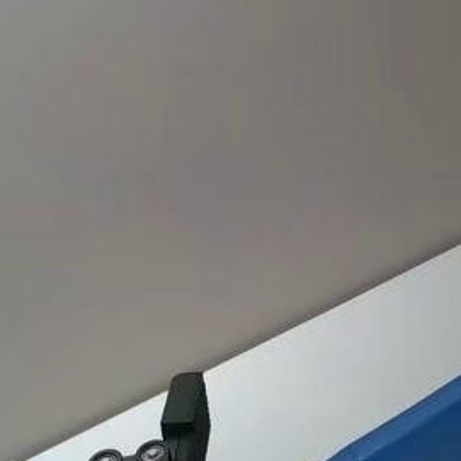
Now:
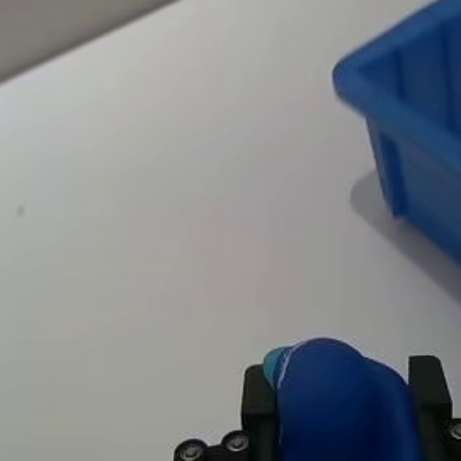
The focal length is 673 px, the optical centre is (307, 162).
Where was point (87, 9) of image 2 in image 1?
[126, 383]
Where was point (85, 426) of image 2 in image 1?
out of view
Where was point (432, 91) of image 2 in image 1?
out of view
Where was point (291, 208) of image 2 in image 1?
out of view
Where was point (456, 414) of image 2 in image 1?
out of view
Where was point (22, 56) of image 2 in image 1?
[69, 425]
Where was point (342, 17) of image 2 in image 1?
[329, 403]
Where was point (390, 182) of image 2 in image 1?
out of view
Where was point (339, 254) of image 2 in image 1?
out of view
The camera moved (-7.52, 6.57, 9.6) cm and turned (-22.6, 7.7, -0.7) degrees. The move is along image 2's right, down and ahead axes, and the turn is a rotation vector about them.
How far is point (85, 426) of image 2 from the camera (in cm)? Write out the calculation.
In image 1: out of view, so can't triangulate
Estimated depth ≈ 25.1 cm
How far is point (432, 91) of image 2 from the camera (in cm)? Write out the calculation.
In image 1: out of view, so can't triangulate
Estimated depth ≈ 28.2 cm
